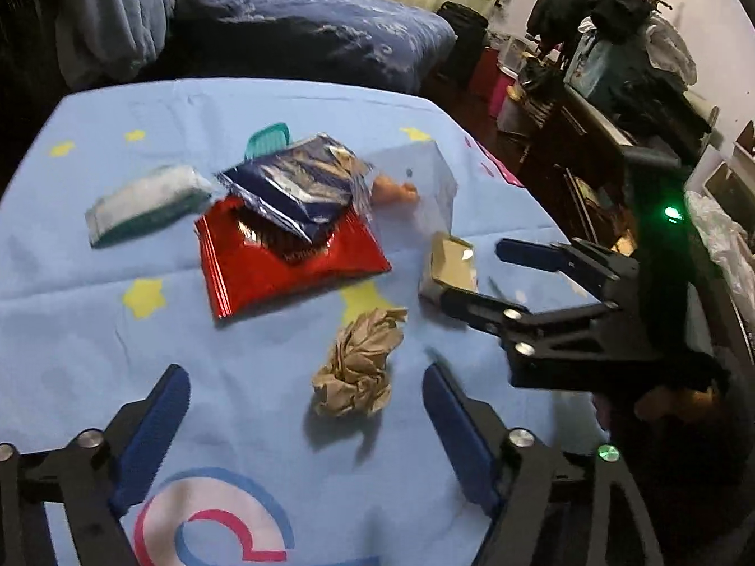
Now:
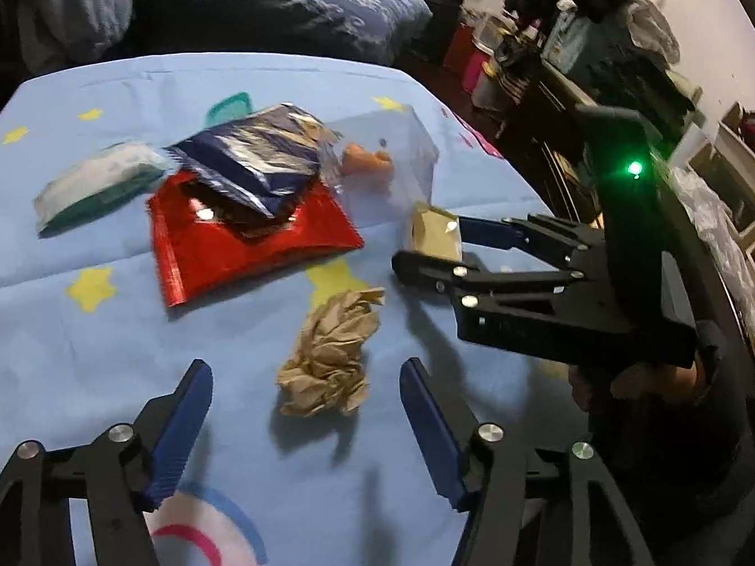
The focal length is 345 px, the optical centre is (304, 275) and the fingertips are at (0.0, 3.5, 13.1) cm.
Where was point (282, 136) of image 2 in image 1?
[319, 167]
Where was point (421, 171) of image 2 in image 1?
[443, 202]
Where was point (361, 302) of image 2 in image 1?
[388, 319]
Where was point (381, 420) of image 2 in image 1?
[403, 422]
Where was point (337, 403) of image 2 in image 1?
[363, 405]
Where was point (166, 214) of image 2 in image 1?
[213, 235]
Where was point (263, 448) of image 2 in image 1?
[297, 444]
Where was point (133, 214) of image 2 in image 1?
[183, 233]
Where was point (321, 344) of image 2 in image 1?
[352, 354]
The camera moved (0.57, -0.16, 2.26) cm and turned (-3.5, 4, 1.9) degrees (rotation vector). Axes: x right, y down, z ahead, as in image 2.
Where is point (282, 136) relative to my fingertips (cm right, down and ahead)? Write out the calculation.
In image 1: (319, 167)
Lens distortion: small
Corrected for the turn = (319, 167) rotated by (3.5, -4, -1.9) degrees = (291, 143)
Parallax in x = 291 - 282 = 9 px, too small to triangulate
Estimated depth: about 21.5 cm
Right of the camera: about -1.5 cm
Down from the camera: about -9.2 cm
From the fingertips = (right, down, depth) - fingertips = (-1.5, -9.2, 21.5) - (0.0, 3.5, 13.1) = (-1.5, -12.7, 8.4) cm
Would closing now pinch that exact spot? no
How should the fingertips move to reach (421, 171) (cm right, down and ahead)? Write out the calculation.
In image 1: (443, 202)
Lens distortion: small
Corrected for the turn = (443, 202) rotated by (3.5, -4, -1.9) degrees = (415, 178)
Parallax in y = 178 - 171 = 7 px, too small to triangulate
Estimated depth: about 19.8 cm
Right of the camera: about 7.2 cm
Down from the camera: about -6.4 cm
From the fingertips = (right, down, depth) - fingertips = (7.2, -6.4, 19.8) - (0.0, 3.5, 13.1) = (7.2, -9.9, 6.7) cm
Would closing now pinch that exact spot? no
